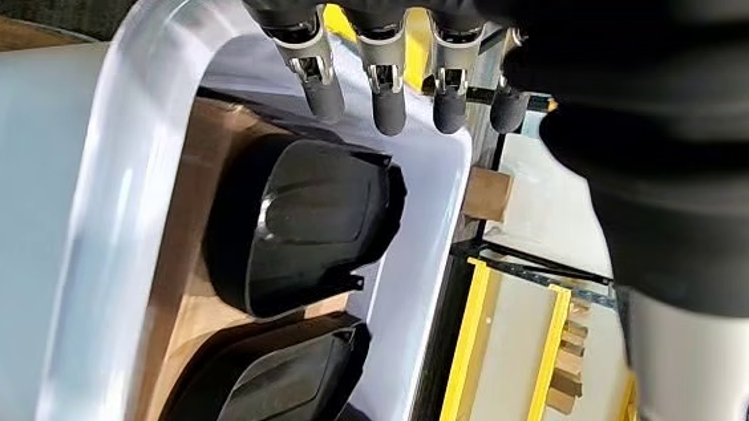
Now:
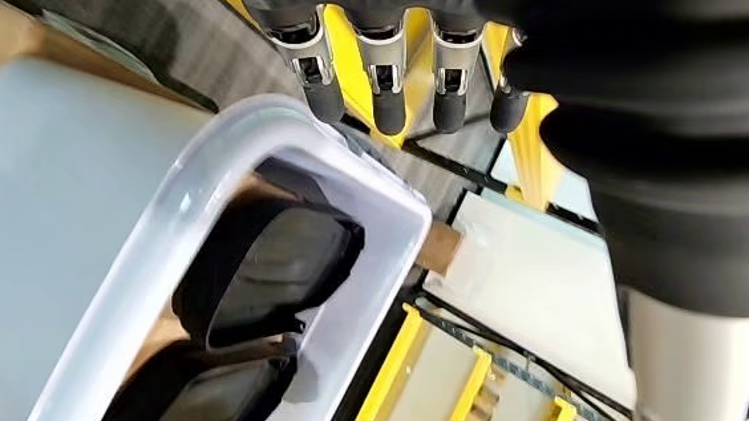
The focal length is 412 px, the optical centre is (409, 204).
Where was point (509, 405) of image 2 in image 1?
[599, 334]
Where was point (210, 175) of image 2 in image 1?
[159, 78]
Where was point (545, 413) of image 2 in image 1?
hidden
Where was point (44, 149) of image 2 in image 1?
[12, 139]
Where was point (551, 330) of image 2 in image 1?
hidden
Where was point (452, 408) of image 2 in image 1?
[541, 348]
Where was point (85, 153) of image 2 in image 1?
[47, 125]
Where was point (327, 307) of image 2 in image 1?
[386, 262]
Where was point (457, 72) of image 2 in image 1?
on the gripper
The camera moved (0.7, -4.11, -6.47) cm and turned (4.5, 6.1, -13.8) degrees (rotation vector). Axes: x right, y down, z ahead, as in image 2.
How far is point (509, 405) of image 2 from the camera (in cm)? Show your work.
In image 1: (599, 334)
Lens distortion: small
With the camera's turn undone = (599, 334) rotated by (-4.5, -6.1, 13.8) degrees = (514, 401)
Parallax in x = 514 − 509 = 5 px, too small to triangulate
Depth by eye ≈ 149.7 cm
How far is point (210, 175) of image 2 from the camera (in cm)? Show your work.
In image 1: (159, 78)
Lens distortion: small
With the camera's turn undone = (159, 78) rotated by (-4.5, -6.1, 13.8) degrees = (139, 42)
Parallax in y = 42 − 175 = -133 px
Pixels from centre = 42 − 204 = -162 px
Depth = (focal length × move down − pixels from centre × move ahead) ÷ parallax = (412 × (-4.11) − (-162) × (-6.47)) ÷ (-133) = (-1693.32 − 1048.14) ÷ (-133) = -2741.46 ÷ (-133) = 20.6 cm
